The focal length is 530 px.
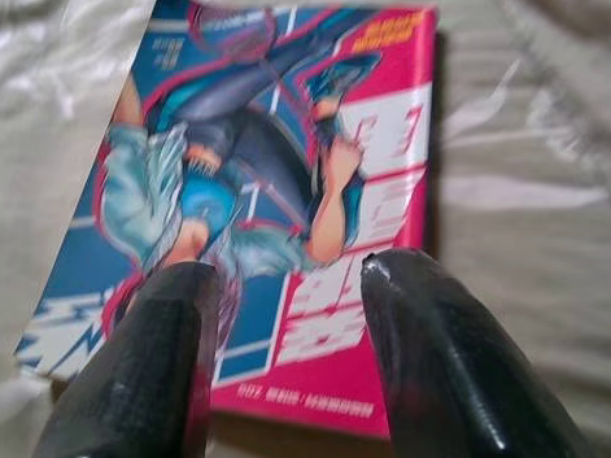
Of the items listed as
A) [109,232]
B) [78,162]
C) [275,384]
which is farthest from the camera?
[78,162]

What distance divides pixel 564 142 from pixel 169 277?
0.626 ft

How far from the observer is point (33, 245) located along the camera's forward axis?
22.3cm

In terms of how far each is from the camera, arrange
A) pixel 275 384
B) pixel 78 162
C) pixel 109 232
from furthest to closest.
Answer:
1. pixel 78 162
2. pixel 109 232
3. pixel 275 384

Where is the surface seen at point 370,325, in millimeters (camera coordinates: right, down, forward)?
(13, 20, 106)

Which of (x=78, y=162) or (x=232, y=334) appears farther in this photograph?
(x=78, y=162)

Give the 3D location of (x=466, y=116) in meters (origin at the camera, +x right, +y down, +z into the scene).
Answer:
(0.070, -0.049, 0.232)

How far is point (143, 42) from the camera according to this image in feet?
0.839

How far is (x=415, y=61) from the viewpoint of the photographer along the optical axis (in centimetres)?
24.3

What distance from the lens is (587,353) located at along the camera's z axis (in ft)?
0.598

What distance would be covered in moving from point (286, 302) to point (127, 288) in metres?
0.063

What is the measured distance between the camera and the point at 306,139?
0.227 m

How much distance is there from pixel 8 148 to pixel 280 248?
157 mm

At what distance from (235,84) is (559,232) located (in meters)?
0.154

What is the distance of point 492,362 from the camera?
0.208ft

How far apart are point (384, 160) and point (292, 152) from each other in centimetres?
3.9

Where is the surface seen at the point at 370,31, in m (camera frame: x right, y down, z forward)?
(0.031, -0.095, 0.255)

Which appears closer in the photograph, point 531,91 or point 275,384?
point 275,384

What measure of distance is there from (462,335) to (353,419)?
0.115 metres

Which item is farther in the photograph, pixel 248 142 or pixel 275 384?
pixel 248 142

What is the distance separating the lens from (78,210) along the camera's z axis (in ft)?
0.693

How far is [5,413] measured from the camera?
189 mm

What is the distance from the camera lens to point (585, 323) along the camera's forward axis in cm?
18.6
